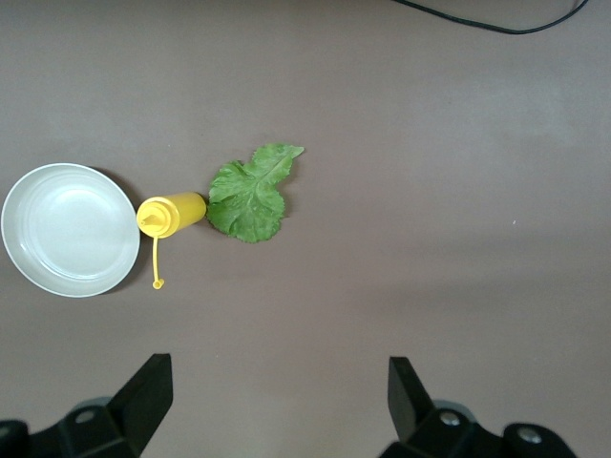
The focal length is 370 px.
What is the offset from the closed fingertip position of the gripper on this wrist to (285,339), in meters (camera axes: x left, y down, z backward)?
(0.024, 0.114, -0.425)

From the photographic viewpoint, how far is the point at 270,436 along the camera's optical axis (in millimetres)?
617

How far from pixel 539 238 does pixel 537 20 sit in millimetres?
315

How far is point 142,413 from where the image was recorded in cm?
12.3

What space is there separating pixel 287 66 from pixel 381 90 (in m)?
0.14

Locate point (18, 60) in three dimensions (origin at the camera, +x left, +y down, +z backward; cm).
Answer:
(40.8, -24.0, -51.7)

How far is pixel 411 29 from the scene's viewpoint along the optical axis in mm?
518

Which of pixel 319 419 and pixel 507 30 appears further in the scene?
pixel 319 419

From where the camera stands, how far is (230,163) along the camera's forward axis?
531mm

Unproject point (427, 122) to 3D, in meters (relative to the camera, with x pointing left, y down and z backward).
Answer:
(-0.174, -0.158, -0.538)

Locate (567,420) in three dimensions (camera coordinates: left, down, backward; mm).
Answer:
(-439, 321, -619)

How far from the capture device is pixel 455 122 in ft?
1.77

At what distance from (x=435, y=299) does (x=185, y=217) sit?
1.294 ft

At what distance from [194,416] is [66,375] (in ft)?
0.71

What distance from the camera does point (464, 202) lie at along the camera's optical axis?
55.7cm

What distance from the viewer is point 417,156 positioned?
54.6 centimetres

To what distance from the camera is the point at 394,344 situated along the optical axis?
0.59m

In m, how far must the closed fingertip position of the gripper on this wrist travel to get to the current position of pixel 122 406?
0.07

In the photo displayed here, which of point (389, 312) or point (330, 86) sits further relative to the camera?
point (389, 312)

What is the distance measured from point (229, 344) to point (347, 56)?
0.47 meters

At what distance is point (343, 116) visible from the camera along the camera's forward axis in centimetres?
53.5

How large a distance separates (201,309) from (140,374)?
1.535ft

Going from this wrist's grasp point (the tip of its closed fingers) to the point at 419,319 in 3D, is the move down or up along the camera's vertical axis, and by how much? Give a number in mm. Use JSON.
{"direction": "down", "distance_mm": 81}

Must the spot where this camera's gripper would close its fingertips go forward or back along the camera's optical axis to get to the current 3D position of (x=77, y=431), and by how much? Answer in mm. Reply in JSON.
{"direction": "back", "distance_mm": 65}

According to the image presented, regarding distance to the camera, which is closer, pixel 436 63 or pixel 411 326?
pixel 436 63
